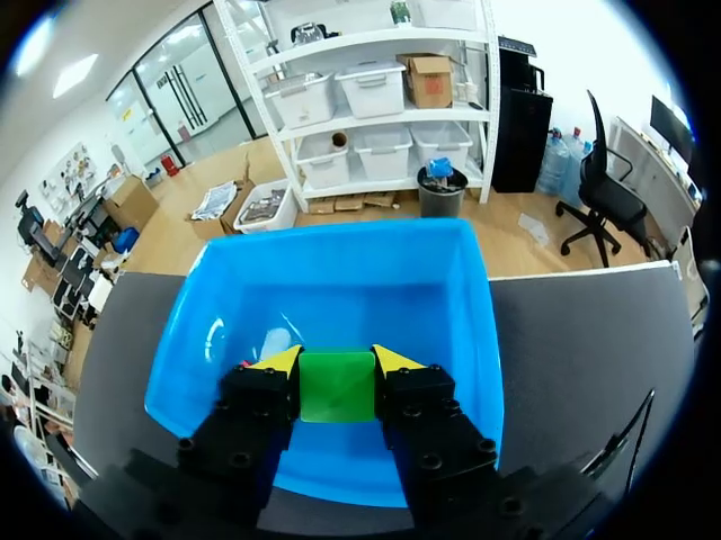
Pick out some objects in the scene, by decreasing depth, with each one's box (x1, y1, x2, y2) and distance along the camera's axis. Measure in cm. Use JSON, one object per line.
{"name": "white plastic storage box", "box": [234, 179, 297, 234], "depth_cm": 133.6}
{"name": "white storage shelf", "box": [303, 148, 483, 199], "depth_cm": 127.9}
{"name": "white plastic storage box", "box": [296, 133, 350, 189], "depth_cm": 121.5}
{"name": "white plastic storage box", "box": [411, 122, 472, 171], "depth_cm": 115.3}
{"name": "white plastic storage box", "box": [351, 125, 412, 181], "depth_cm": 110.1}
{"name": "gray trash can", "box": [417, 166, 468, 217], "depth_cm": 102.5}
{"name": "white storage shelf", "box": [278, 101, 490, 141], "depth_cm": 95.6}
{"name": "white plastic storage box", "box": [265, 73, 336, 128], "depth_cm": 88.4}
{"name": "black computer tower", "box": [491, 87, 553, 192], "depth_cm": 80.2}
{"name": "white plastic storage box", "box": [336, 61, 406, 118], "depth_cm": 79.7}
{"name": "cardboard box", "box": [398, 54, 453, 108], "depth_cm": 74.2}
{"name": "blue plastic bin", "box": [145, 219, 504, 507], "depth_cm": 19.6}

